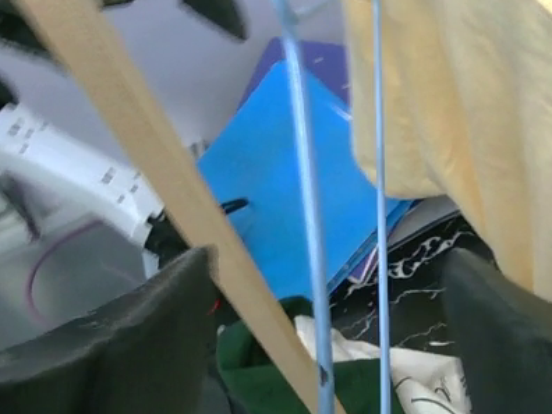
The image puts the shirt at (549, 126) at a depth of 0.222 m.
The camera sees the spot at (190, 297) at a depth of 0.127 m.
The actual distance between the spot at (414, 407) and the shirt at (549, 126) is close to 0.347 m.
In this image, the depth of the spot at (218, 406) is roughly 0.595 m.
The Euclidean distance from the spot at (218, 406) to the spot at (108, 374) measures 0.546 m.
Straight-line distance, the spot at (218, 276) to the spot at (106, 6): 0.212 m.
